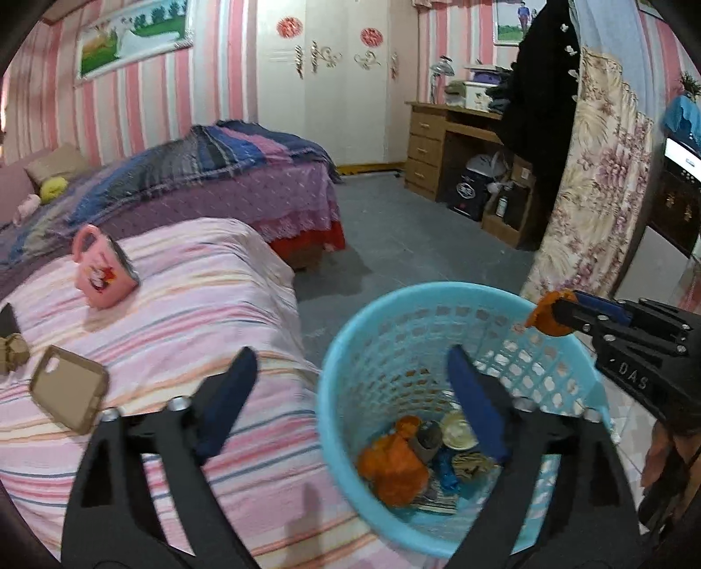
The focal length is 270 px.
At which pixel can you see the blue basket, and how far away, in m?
[350,342], 0.206 m

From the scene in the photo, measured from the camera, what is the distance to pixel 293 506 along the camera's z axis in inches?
4.31

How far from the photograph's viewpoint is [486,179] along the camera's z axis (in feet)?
5.046

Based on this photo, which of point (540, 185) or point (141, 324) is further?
point (540, 185)

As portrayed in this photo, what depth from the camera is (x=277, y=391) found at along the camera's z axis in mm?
180

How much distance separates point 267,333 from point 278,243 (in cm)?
75.8

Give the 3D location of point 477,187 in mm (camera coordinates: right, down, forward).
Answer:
(844, -605, 1581)

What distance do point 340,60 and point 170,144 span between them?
1541mm

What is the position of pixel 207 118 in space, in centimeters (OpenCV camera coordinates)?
(-138.7, -155.2, 201.7)

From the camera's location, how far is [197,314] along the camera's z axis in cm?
22.5

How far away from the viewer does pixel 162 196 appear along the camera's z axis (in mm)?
658

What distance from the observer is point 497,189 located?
4.841 feet

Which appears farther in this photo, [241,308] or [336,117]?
[336,117]

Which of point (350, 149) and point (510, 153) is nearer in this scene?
point (510, 153)

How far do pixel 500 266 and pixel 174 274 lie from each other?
1.370 meters

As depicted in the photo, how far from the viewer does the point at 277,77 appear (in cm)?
164.6

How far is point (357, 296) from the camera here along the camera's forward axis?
103.6 cm

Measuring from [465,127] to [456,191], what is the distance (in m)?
0.476
